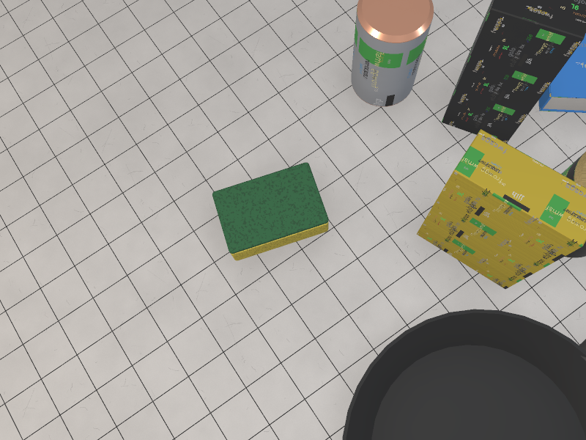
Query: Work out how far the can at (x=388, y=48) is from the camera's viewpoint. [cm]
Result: 49.0
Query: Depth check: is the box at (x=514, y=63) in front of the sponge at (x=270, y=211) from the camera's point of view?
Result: yep
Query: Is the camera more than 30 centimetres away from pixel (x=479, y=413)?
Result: yep
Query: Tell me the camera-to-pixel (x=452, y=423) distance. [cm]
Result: 49.8
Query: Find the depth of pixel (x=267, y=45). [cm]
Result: 62.3
